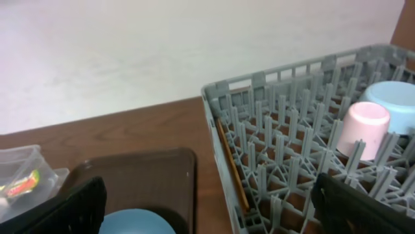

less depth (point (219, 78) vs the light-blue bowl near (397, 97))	light-blue bowl near (397, 97)
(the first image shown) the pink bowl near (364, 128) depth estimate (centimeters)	33.7
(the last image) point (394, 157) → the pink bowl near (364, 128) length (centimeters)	10.7
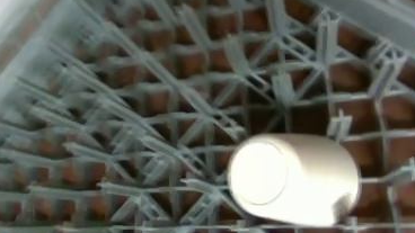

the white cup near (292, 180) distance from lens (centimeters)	24.1
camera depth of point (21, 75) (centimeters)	41.9
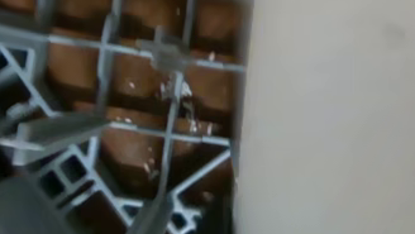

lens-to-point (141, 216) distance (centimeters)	18.4
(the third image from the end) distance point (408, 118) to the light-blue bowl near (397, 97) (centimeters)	4.1
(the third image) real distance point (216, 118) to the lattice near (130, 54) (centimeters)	5.7
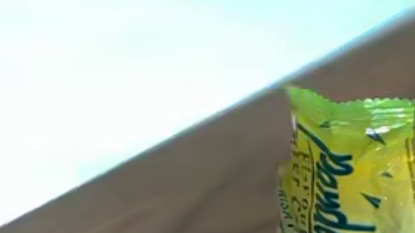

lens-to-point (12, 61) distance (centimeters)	36.2
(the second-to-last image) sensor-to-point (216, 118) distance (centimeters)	22.0
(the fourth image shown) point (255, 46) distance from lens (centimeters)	40.7
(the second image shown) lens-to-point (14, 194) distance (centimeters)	41.4
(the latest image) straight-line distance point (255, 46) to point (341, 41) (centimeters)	8.4
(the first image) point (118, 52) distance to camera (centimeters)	57.2
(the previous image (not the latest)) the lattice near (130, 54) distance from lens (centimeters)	21.9
